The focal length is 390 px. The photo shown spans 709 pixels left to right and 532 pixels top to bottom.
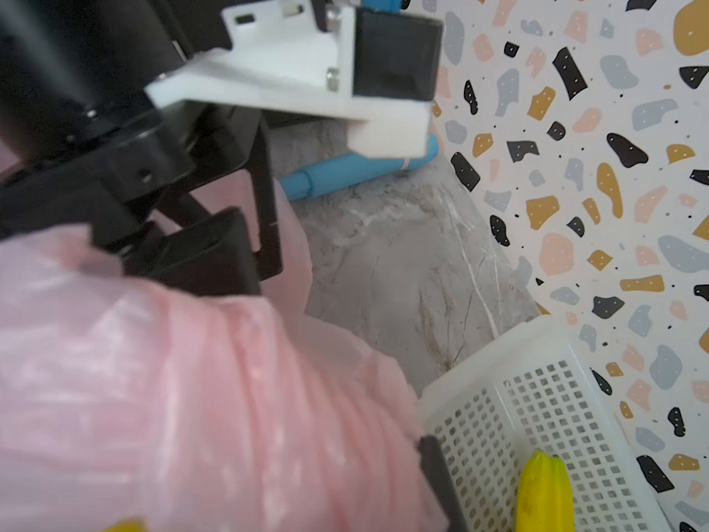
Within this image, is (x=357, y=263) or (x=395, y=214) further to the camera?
(x=395, y=214)

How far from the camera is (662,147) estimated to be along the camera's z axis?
14.57 inches

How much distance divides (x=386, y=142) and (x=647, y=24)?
40.0cm

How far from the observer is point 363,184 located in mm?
458

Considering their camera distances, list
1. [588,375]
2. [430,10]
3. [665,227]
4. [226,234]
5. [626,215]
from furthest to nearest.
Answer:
[430,10] → [626,215] → [665,227] → [588,375] → [226,234]

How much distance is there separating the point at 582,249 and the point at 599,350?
0.470ft

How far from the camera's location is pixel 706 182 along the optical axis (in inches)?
13.86

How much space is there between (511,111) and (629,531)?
456mm

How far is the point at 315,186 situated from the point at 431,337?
197mm

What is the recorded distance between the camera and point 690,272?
1.293 feet

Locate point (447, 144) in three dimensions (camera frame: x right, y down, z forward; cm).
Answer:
(14.3, -17.3, 56.3)

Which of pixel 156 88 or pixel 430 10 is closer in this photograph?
pixel 156 88

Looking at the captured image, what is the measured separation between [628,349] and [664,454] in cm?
15.2

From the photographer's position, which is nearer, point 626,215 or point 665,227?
point 665,227

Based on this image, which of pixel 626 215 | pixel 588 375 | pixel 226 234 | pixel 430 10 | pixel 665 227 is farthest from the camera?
pixel 430 10

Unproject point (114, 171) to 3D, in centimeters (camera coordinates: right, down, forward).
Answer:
(-5.8, -2.2, 10.6)

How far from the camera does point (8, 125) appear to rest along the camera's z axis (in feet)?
0.398

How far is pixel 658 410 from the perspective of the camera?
477 millimetres

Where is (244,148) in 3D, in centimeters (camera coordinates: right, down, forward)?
(-4.0, -4.2, 15.2)

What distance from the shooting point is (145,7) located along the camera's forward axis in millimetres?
127

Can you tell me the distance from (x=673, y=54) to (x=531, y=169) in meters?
0.190

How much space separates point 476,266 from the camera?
0.501m

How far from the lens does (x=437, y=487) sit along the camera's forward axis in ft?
0.251
